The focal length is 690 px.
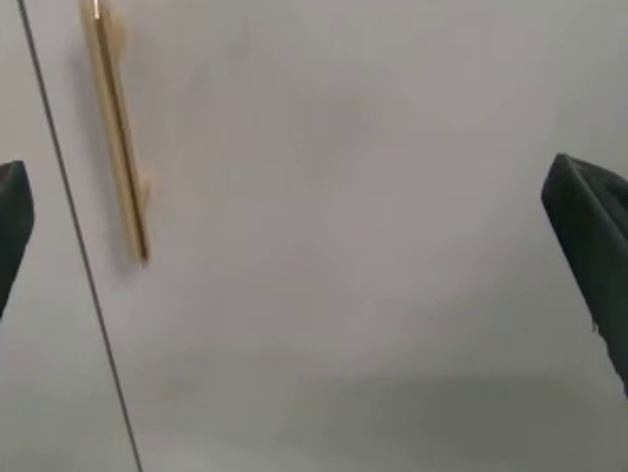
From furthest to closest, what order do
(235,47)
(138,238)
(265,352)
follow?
(265,352)
(138,238)
(235,47)

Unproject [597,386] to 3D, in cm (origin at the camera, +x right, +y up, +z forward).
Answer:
(19.9, -10.6, 51.0)

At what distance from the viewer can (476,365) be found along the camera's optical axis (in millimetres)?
487

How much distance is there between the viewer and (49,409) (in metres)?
0.513

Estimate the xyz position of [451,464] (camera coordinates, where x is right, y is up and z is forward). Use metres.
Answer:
(0.114, -0.192, 0.599)

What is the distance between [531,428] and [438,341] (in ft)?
0.483

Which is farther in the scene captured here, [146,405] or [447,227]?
[146,405]

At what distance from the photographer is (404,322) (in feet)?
1.474

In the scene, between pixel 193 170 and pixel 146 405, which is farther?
pixel 146 405

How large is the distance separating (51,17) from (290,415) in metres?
0.353

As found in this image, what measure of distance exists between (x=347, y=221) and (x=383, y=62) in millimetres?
100

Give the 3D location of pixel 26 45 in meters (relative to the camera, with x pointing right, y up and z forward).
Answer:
(-0.127, 0.084, 0.290)

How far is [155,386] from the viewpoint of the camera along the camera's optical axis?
0.496 meters

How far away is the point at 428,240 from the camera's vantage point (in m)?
0.393

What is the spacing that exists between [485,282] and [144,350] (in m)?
0.225

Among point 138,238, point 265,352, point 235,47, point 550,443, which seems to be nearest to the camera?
point 235,47

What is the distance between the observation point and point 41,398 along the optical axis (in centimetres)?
50.2

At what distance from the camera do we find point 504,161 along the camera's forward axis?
1.158 feet

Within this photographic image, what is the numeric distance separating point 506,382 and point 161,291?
25.3 cm

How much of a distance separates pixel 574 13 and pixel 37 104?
24.1 centimetres

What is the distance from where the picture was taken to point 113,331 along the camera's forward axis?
445mm

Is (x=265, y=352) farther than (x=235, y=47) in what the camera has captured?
Yes

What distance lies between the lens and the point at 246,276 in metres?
0.408
